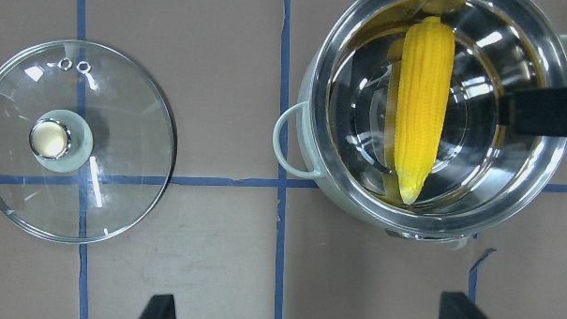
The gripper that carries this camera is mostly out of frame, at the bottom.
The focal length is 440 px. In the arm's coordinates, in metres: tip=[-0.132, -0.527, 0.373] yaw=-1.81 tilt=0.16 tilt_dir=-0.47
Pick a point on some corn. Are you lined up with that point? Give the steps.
Corn: pixel (428, 50)
Going straight down, the gripper lands at: (280, 215)
Offset right in the picture: about 0.144 m
Offset up in the picture: about 0.168 m
Picture right, in the arm's axes = (cos(yaw), sin(yaw)) = (cos(-1.81), sin(-1.81)) = (-0.237, -0.972)
Picture up, in the arm's axes = (-sin(yaw), cos(yaw)) = (0.972, -0.237)
Move = offset right * picture right + offset up * picture up = 0.144 * (-0.237, -0.972) + 0.168 * (0.972, -0.237) = (0.129, -0.180) m
Goal = tip + move = (-0.132, -0.527) + (0.129, -0.180) = (-0.003, -0.707) m
Distance to move = sqrt(0.129^2 + (-0.180)^2) = 0.221 m
Lined up (within 0.02 m)? 0.221 >= 0.02, so no
